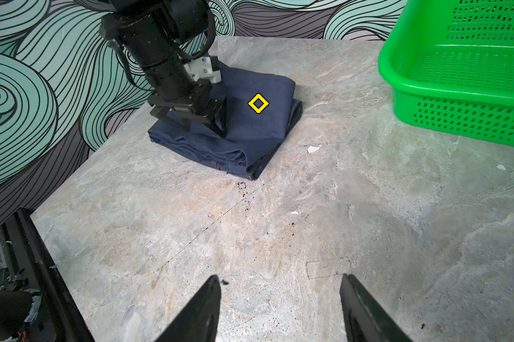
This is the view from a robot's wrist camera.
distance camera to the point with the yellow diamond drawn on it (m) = 0.37
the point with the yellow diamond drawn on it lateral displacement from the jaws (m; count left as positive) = 0.03
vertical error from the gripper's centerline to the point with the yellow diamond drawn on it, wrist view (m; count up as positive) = 0.03
